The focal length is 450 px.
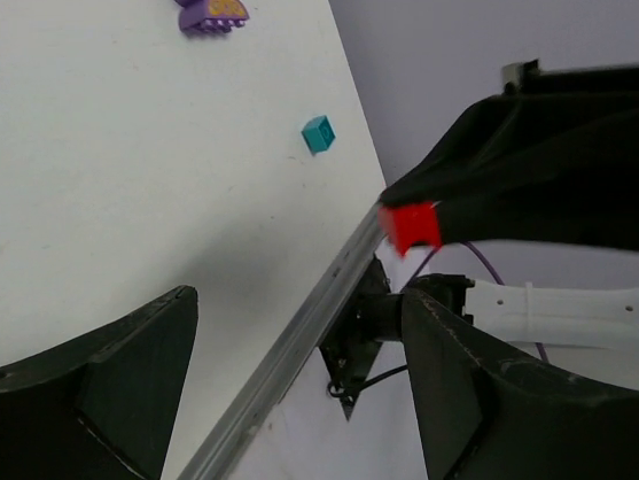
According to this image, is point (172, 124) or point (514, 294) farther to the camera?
point (514, 294)

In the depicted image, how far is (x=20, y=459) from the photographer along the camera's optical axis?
0.062 meters

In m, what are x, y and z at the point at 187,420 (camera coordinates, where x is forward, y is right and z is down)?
(0.350, -0.104, 0.142)

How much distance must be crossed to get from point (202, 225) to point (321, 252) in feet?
0.645

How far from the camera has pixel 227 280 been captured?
1.327ft

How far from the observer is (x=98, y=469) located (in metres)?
0.083

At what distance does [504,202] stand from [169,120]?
10.99 inches

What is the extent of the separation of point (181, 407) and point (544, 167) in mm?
304

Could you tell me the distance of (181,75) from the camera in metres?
0.382

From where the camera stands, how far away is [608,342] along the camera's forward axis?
455 millimetres

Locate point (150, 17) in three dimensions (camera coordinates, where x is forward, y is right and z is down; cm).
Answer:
(35.9, -13.5, -17.8)

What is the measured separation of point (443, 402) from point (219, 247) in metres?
0.324

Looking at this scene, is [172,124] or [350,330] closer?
[172,124]

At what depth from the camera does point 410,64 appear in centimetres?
69.6

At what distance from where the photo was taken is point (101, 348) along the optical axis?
90 mm

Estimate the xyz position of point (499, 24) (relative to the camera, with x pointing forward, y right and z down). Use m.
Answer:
(0.626, 0.250, -0.299)

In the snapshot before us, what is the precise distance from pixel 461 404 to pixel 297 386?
0.410 m

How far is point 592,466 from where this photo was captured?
52 mm

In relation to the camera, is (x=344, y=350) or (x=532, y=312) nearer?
(x=532, y=312)

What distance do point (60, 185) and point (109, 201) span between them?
0.115 ft

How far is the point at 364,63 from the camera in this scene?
2.357ft

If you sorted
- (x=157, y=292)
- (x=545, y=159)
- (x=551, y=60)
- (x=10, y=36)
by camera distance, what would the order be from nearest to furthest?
(x=545, y=159) → (x=10, y=36) → (x=157, y=292) → (x=551, y=60)

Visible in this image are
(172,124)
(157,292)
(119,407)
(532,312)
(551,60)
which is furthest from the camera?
(551,60)
